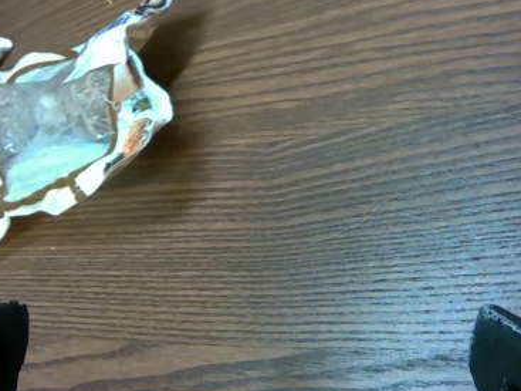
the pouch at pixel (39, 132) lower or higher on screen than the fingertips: higher
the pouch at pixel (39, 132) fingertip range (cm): 18.8
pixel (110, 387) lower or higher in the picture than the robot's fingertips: lower
